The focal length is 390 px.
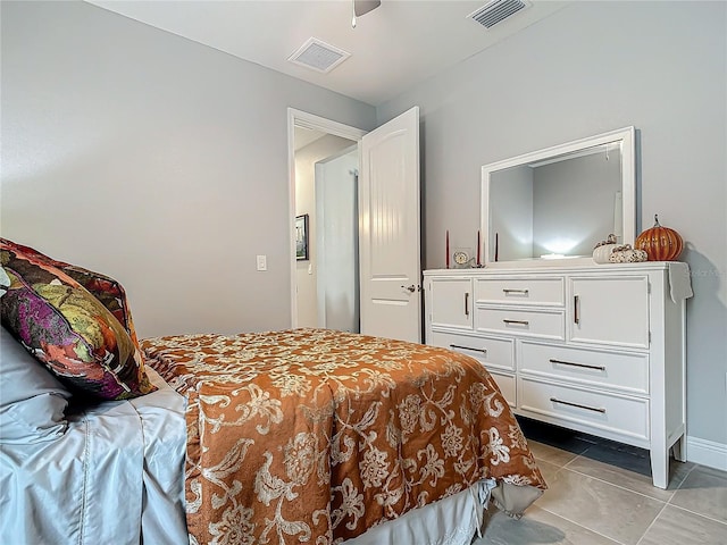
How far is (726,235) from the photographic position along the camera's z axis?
194cm

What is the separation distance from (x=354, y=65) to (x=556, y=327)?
8.03 ft

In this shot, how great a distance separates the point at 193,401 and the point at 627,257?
2.07 metres

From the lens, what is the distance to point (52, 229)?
225 cm

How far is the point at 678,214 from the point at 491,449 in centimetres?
168

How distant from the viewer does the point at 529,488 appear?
1.42m

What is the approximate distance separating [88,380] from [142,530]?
0.34 m

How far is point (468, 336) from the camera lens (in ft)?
8.48

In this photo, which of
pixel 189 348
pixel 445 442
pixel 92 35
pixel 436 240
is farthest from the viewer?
pixel 436 240

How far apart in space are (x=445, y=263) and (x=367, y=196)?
38.5 inches

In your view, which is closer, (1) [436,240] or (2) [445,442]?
(2) [445,442]

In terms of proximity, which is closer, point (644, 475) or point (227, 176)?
point (644, 475)

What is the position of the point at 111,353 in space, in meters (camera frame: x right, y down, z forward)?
(-0.56, 0.18, 0.88)

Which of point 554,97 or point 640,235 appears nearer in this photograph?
point 640,235

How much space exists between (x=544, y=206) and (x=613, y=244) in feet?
1.68

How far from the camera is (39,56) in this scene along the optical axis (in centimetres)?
224

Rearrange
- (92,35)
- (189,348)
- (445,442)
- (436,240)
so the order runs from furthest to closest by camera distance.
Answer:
(436,240) → (92,35) → (189,348) → (445,442)

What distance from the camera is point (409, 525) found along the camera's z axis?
1.26 meters

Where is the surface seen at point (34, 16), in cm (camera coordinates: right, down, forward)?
(-186, -145, 222)

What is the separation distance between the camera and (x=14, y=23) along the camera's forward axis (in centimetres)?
217

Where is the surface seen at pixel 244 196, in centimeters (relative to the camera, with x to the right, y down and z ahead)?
(-91, -58, 302)

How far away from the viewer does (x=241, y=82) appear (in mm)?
3014

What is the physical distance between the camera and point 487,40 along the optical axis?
9.33ft
